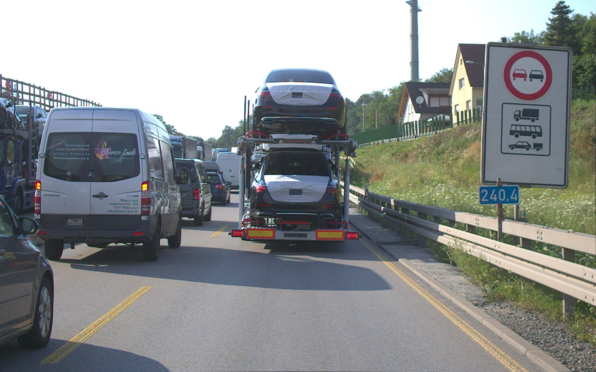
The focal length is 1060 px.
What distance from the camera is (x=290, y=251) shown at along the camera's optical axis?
70.4 ft

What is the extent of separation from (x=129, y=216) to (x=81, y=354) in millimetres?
8308

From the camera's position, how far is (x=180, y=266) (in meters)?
17.8

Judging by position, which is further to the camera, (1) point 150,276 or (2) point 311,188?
(2) point 311,188

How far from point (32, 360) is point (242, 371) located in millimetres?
1727

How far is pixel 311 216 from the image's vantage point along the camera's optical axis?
2063cm

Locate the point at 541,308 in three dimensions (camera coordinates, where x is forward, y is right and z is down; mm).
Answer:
(11860, 2740, 1401)

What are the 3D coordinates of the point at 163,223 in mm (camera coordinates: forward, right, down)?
(18698, -2324, 720)

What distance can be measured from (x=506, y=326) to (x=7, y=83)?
162 feet

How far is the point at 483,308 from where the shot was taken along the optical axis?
1183 centimetres

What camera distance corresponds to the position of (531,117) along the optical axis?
15.1 meters

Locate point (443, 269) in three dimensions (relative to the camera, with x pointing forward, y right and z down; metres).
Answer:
(17.29, 2.39, 1.41)

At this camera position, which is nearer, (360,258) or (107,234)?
(107,234)

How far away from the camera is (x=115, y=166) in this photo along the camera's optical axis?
1721 centimetres

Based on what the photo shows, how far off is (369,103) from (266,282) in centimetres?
646

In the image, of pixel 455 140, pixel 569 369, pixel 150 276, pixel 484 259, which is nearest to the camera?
pixel 569 369

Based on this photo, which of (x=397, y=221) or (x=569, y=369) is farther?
(x=397, y=221)

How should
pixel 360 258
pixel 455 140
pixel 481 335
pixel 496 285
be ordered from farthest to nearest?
pixel 455 140
pixel 360 258
pixel 496 285
pixel 481 335

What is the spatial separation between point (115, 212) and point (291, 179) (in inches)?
180

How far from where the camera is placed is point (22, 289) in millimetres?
8170

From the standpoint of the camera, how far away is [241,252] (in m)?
20.9

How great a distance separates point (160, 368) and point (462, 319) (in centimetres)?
413

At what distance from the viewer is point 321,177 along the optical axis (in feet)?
68.6
